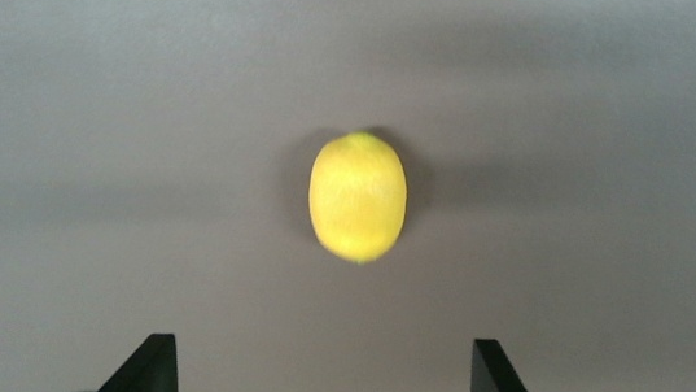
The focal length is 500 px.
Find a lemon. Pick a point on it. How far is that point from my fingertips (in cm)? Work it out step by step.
Where the fingertips would meet: at (325, 363), depth ≈ 16.4 cm
Lemon: at (357, 183), depth ≈ 29.4 cm
Forward = object depth − fingertip depth = 29.4 − 16.4 = 13.0 cm
Right of the fingertips ≈ 1.1 cm
Down from the fingertips ≈ -5.6 cm
Distance = √(forward² + right² + down²) = √(13.0² + 1.1² + (-5.6)²) = 14.2 cm
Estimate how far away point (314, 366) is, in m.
0.394
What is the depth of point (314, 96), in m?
0.337
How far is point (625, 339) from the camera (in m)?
0.391
